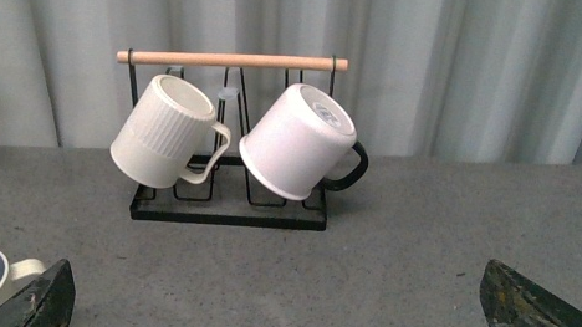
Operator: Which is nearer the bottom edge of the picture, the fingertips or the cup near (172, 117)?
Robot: The fingertips.
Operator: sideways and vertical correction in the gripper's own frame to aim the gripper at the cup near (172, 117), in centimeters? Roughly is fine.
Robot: Left by 6 centimeters; down by 14 centimeters.
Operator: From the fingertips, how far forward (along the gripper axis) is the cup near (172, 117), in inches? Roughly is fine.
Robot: 14 inches.
